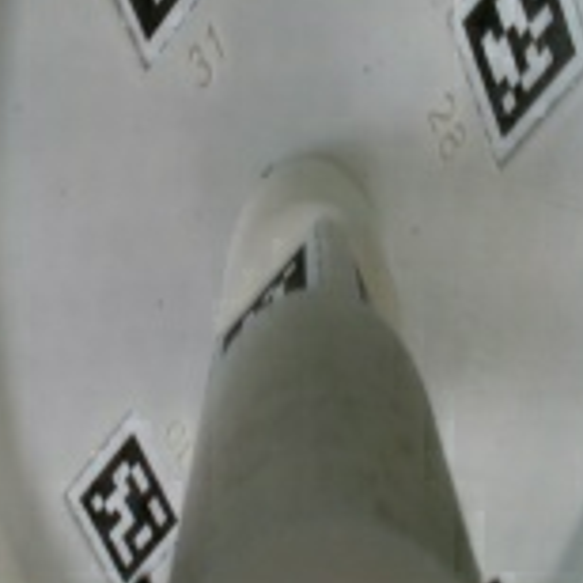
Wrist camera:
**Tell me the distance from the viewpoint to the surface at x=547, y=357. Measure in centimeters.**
Its depth is about 15.8 centimeters.

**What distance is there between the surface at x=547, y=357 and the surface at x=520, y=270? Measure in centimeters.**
Close to 1.6 centimeters.

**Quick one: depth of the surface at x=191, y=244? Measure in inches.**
About 5.9 inches.

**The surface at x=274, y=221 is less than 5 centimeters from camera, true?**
no

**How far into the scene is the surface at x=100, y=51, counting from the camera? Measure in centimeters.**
Approximately 14.3 centimeters.

